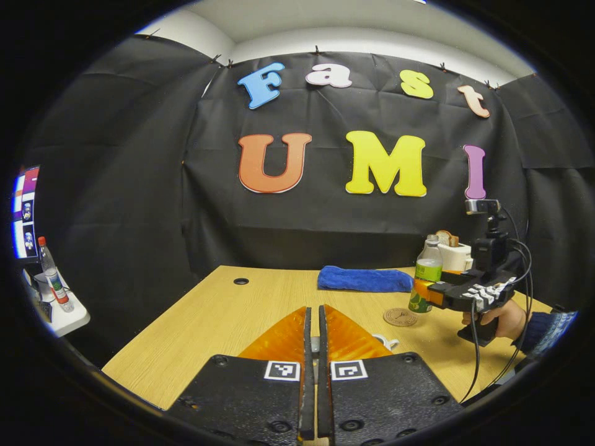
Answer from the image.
the coaster at column 400, row 318 distance from viewpoint (cm) = 37.1
camera-to-point column 193, row 354 distance (cm) = 24.2
estimated depth of point column 379, row 91 (cm) = 66.2
